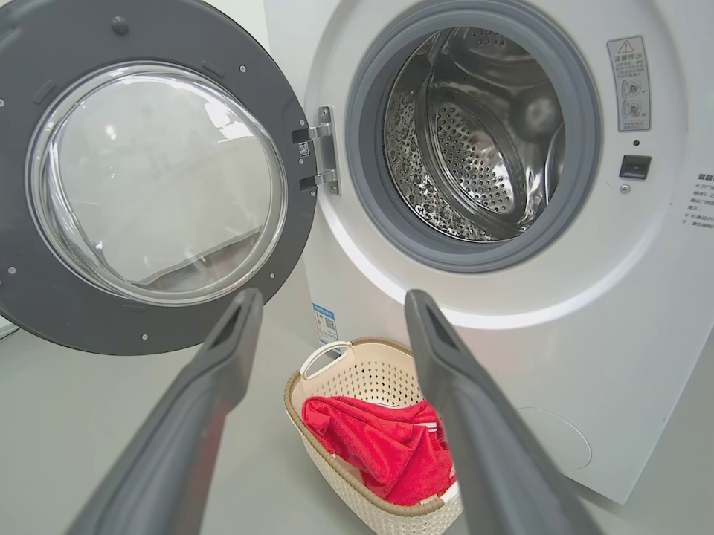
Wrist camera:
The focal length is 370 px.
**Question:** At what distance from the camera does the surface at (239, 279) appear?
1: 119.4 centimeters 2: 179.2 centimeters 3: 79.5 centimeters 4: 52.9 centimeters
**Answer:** 4

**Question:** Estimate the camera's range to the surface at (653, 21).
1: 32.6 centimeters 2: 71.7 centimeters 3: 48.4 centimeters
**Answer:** 1

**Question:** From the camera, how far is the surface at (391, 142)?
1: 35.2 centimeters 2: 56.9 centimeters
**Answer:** 2

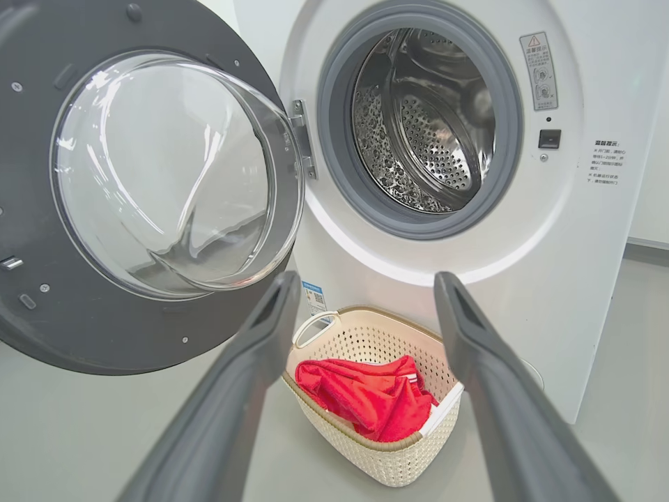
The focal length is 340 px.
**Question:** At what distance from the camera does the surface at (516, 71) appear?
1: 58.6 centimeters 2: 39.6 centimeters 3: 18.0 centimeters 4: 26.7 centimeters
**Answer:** 2

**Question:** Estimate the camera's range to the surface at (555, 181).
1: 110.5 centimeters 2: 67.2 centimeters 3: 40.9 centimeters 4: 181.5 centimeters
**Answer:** 3

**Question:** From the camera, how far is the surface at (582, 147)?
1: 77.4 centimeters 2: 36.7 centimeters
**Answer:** 2

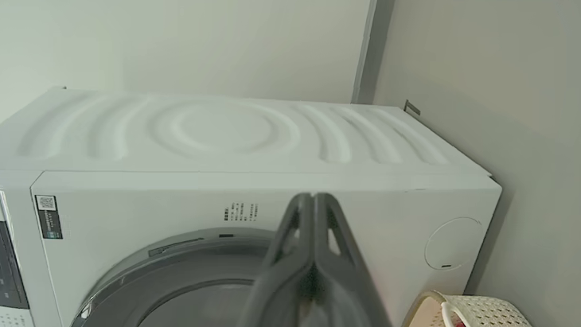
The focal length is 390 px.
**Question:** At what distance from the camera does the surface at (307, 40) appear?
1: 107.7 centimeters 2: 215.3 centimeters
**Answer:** 1

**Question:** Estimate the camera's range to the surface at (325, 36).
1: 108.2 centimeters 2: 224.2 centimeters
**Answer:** 1

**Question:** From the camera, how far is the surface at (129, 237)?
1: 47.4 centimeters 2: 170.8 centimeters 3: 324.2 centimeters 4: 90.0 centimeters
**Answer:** 1

